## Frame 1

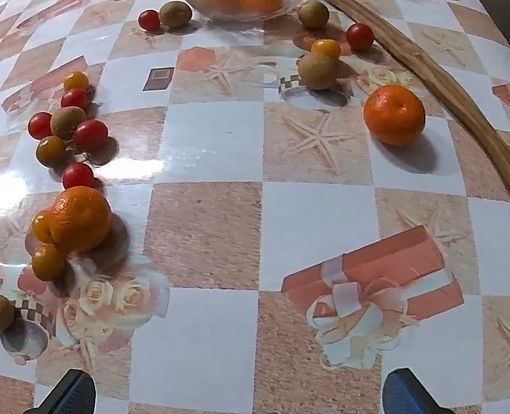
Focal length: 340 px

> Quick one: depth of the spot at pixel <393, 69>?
I'd estimate 24.0 cm.
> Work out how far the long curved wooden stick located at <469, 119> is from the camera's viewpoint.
I'd estimate 20.4 cm.
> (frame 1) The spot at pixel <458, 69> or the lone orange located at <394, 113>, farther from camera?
The spot at pixel <458, 69>, I'd say.
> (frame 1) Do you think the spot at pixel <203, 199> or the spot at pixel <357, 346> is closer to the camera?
It's the spot at pixel <357, 346>.
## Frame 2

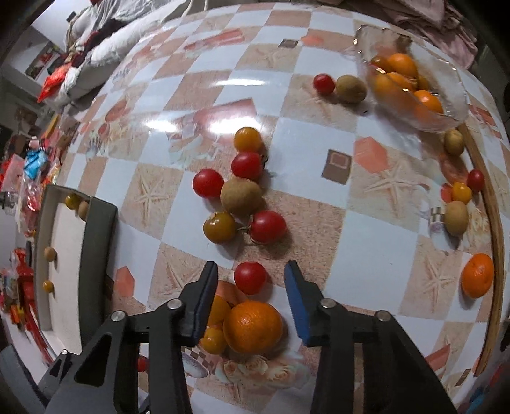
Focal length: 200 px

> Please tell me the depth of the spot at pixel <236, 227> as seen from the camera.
It's roughly 12.9 cm from the lens.
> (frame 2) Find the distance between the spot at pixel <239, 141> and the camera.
I'd say 13.6 cm.
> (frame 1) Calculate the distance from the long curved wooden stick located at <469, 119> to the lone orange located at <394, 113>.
That's roughly 7.4 cm.
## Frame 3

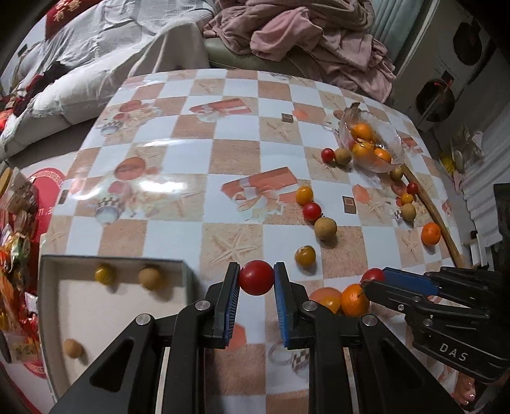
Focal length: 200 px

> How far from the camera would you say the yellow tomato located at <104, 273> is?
That's 15.1 cm.
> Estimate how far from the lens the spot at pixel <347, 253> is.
The spot at pixel <347, 253> sits about 21.5 cm away.
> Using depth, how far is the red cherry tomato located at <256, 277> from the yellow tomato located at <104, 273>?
16.3 cm or so.
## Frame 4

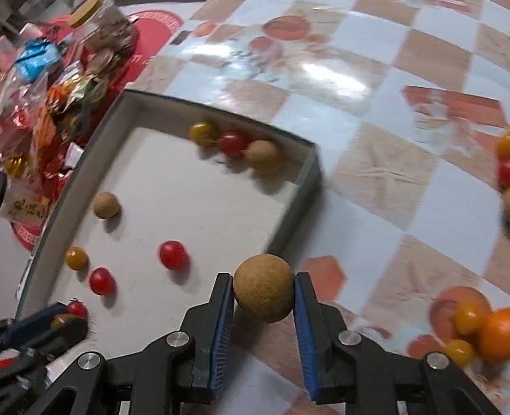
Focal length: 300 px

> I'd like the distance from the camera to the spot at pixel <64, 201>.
The depth is 25.1 cm.
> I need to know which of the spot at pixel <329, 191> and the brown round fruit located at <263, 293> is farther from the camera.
The spot at pixel <329, 191> is more distant.
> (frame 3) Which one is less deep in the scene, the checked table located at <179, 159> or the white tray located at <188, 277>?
The closer one is the white tray.
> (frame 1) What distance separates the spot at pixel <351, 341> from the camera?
About 15.9 cm.
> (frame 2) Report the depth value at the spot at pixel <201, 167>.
15.5 cm from the camera.
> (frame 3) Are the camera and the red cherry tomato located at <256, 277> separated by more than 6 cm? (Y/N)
Y
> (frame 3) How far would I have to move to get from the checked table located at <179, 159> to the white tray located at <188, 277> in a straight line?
Best guess: 15.8 cm.
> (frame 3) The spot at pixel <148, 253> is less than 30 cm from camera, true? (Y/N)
Y
